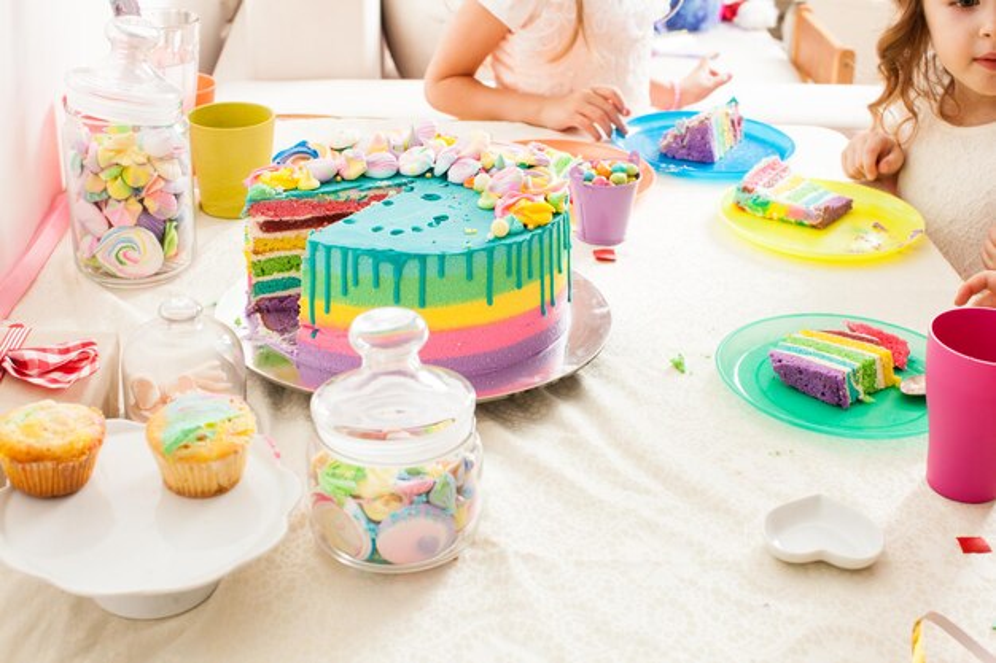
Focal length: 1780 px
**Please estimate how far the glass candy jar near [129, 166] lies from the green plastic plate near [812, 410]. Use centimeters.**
58 cm

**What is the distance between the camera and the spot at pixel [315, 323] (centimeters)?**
136 cm

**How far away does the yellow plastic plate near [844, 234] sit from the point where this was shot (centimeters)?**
161 cm

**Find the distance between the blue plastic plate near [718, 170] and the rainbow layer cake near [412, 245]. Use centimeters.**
51 cm

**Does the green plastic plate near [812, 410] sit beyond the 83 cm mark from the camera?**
yep

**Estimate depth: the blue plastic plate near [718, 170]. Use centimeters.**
175 cm

